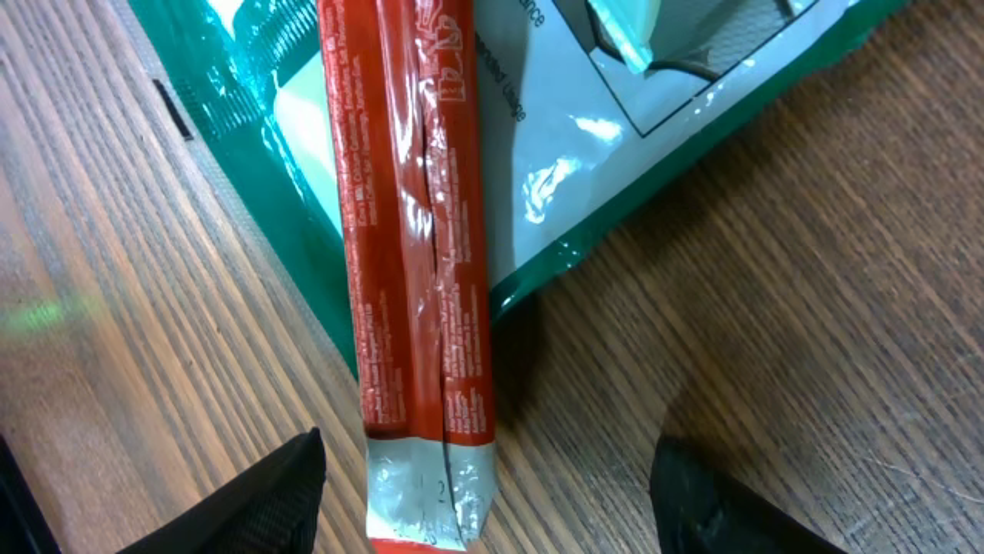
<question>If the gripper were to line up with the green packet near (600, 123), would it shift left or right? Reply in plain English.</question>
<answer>To line up with the green packet near (600, 123), the gripper must shift right.</answer>
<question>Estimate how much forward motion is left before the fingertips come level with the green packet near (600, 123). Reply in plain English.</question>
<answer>The approach-axis offset between the TCP and the green packet near (600, 123) is 0.5 cm.</answer>
